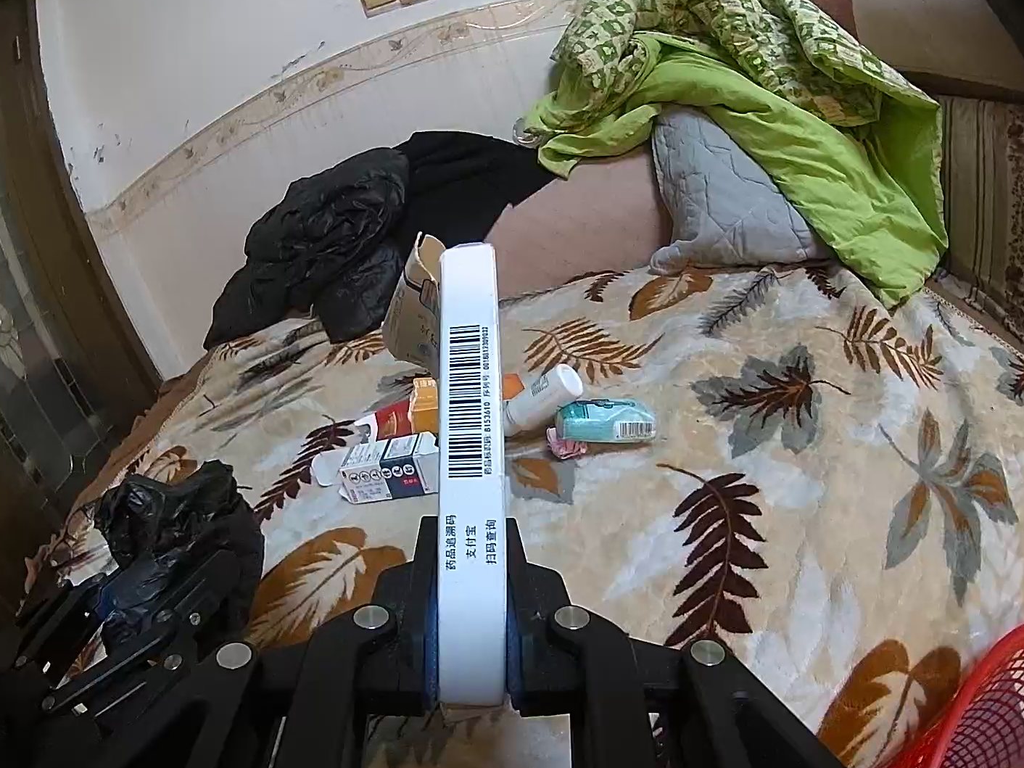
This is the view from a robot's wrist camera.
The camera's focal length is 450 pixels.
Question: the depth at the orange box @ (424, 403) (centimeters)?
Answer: That's 38.1 centimeters.

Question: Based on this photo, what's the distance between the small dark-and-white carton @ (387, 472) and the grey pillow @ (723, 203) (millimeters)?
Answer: Roughly 566 millimeters in a straight line.

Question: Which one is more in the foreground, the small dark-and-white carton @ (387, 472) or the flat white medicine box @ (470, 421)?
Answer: I'd say the flat white medicine box.

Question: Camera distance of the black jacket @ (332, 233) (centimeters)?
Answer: That's 71.6 centimeters.

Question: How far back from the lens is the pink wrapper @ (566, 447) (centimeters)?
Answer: It's about 33.4 centimeters away.

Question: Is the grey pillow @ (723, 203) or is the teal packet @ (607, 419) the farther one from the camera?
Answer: The grey pillow sits farther back.

